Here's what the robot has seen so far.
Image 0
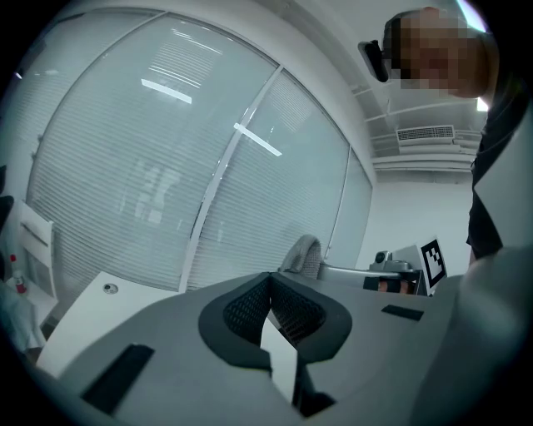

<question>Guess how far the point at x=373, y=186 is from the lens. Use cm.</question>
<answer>The distance from the camera to the point at x=373, y=186 is 163.1 centimetres.</answer>
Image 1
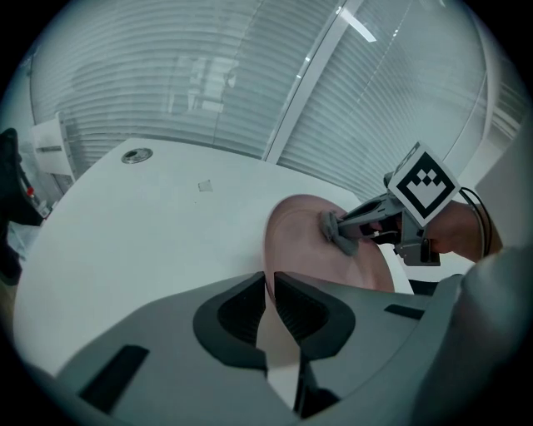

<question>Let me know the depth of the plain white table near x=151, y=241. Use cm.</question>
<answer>The range from the camera to the plain white table near x=151, y=241 is 10.5 centimetres.</answer>
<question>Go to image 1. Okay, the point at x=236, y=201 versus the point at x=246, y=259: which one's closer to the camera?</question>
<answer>Of the point at x=236, y=201 and the point at x=246, y=259, the one in front from the camera's view is the point at x=246, y=259.</answer>
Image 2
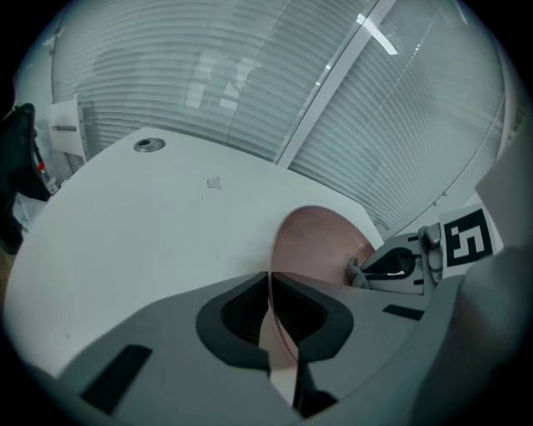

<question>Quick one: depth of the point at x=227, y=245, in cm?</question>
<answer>The point at x=227, y=245 is at a depth of 13.6 centimetres.</answer>
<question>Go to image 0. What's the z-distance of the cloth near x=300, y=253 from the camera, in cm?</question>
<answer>The estimated depth of the cloth near x=300, y=253 from the camera is 11.8 centimetres.</answer>
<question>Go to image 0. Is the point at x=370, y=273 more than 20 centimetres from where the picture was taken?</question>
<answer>No</answer>
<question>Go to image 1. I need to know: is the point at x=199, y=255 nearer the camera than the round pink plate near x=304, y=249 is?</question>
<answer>Yes</answer>
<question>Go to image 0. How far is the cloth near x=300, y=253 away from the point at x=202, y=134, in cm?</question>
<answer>The segment joining the cloth near x=300, y=253 and the point at x=202, y=134 has a length of 60.4 centimetres.</answer>
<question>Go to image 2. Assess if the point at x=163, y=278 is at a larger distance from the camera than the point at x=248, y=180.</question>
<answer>No</answer>
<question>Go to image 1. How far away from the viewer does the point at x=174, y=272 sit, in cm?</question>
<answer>The point at x=174, y=272 is at a depth of 10.0 centimetres.</answer>
